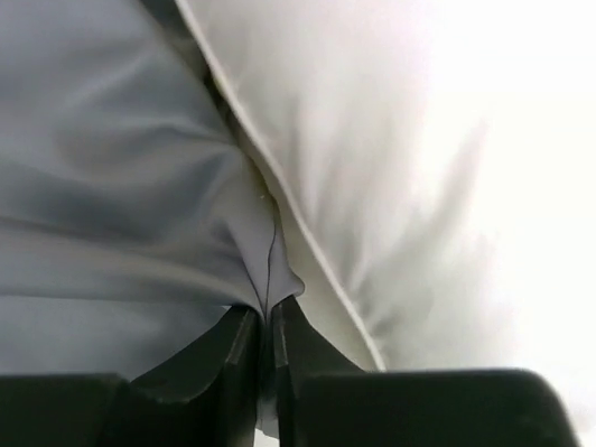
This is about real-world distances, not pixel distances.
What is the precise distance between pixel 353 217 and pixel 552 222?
1.96 inches

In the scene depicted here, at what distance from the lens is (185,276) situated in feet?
0.463

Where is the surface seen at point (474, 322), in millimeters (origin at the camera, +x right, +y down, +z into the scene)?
(48, 27, 120)

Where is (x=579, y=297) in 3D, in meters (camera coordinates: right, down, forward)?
(0.073, 0.019, 0.115)

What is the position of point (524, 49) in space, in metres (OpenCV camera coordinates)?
(0.053, -0.041, 0.106)

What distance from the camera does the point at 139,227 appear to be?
0.468 feet

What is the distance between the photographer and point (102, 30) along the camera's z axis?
0.432 ft

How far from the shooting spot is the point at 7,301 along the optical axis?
14.9 centimetres

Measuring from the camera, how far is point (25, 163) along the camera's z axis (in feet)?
0.454

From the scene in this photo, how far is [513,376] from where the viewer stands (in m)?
0.035

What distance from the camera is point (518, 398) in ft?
0.109

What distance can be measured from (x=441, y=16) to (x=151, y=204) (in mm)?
96

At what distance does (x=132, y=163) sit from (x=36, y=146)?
32mm

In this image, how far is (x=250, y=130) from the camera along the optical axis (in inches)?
5.24

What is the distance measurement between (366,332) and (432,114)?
6.8 centimetres

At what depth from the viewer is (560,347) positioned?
11.7cm

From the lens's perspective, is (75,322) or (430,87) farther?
(75,322)

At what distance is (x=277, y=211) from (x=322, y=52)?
49mm

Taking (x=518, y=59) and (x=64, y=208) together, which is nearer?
(x=518, y=59)

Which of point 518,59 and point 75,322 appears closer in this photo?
point 518,59

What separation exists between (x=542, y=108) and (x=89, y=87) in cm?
12.6
